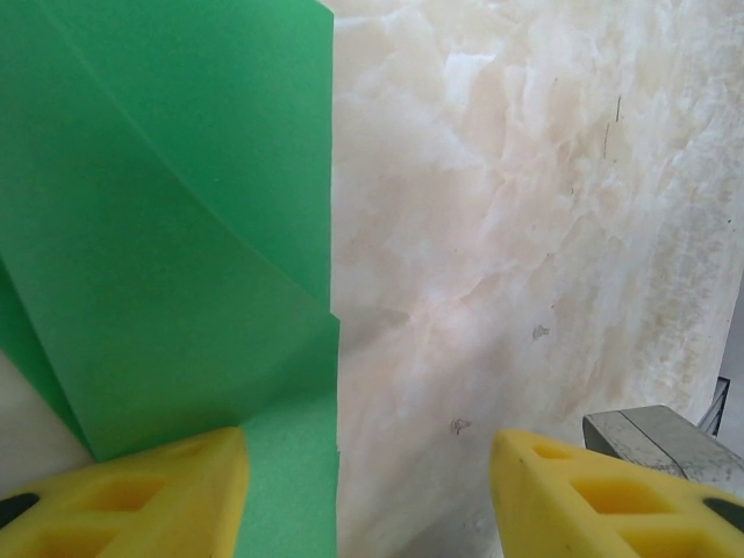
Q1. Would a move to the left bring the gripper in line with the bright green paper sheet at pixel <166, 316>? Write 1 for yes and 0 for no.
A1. 1

